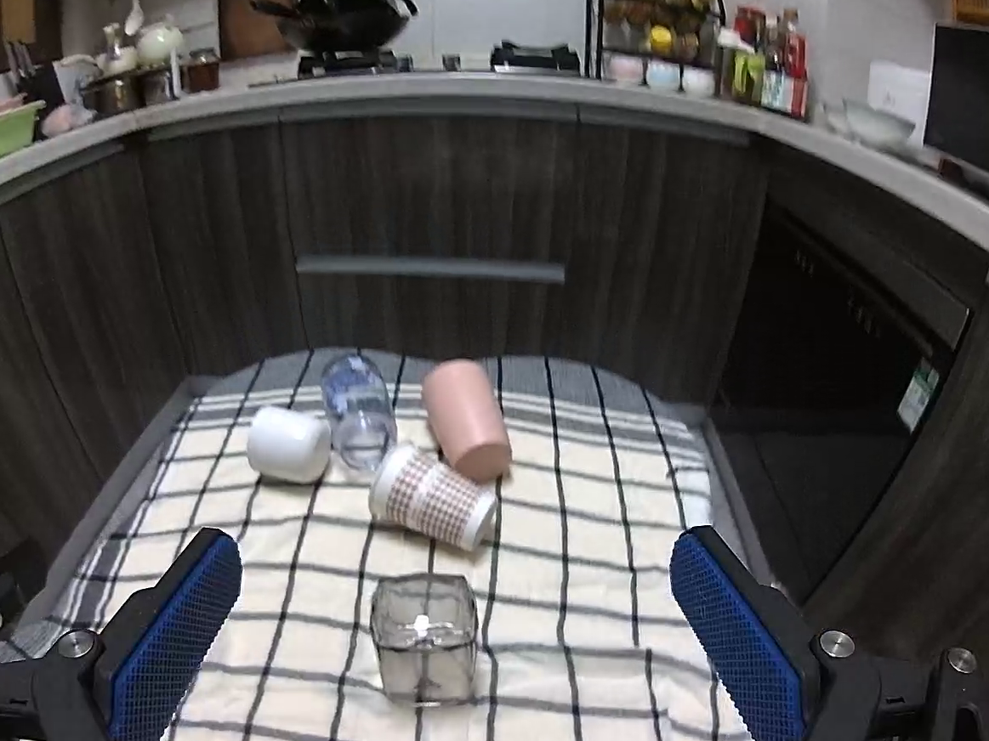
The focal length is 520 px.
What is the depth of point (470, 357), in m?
1.22
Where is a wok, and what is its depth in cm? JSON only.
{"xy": [355, 11], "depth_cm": 94.8}
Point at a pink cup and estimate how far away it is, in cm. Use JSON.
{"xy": [465, 430], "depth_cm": 48.7}
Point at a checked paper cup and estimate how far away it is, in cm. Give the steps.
Location: (433, 496)
Edges: (374, 477), (495, 517)
Span in pixels = sqrt((495 - 374)**2 + (517 - 477)**2) = 127 px
Actual span ~ 10.4 cm
Distance from the camera = focal length * actual span / span in pixels = 520 * 10.4 / 127 = 42.6 cm
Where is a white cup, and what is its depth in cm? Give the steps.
Location: (288, 444)
Edges: (281, 482), (295, 411)
Span in pixels = sqrt((295 - 281)**2 + (482 - 411)**2) = 72 px
Actual span ~ 6.9 cm
Distance from the camera = focal length * actual span / span in pixels = 520 * 6.9 / 72 = 49.8 cm
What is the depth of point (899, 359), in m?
0.50
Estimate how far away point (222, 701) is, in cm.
30.2
